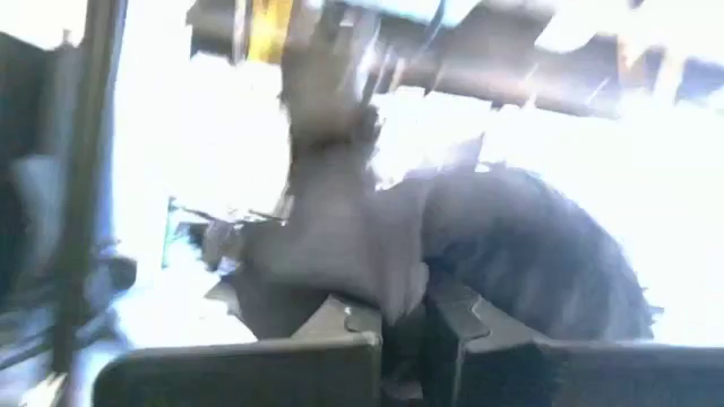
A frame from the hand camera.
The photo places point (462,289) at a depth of 3.1 inches.
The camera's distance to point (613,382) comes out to 1.4 inches.
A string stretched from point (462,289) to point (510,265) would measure 0.8 inches.
